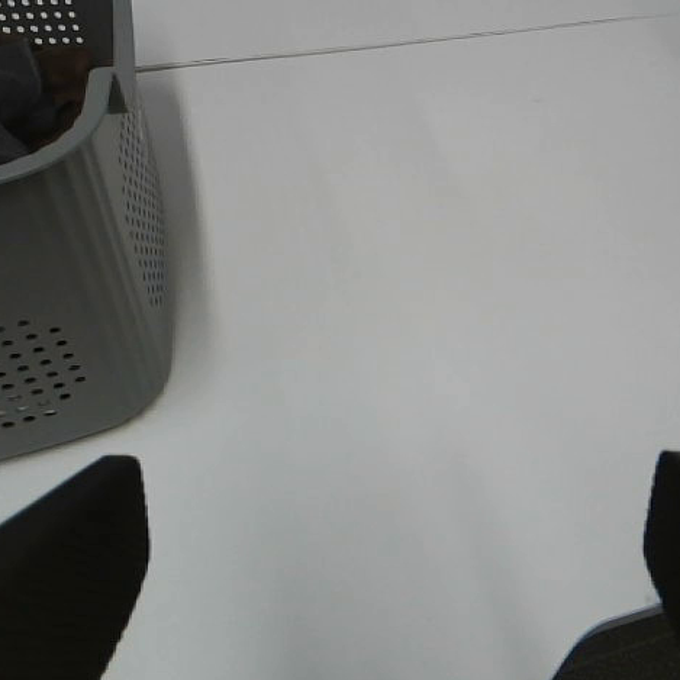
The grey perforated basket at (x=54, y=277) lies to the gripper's left.
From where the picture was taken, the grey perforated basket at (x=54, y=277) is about 0.32 m away.
